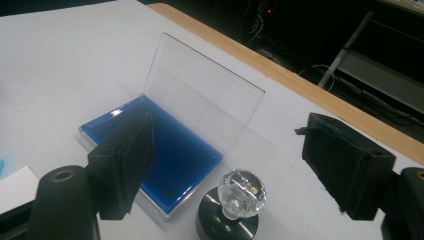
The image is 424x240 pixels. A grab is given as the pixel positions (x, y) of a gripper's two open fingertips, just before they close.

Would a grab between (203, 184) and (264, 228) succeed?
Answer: Yes

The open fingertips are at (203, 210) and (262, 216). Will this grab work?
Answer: Yes

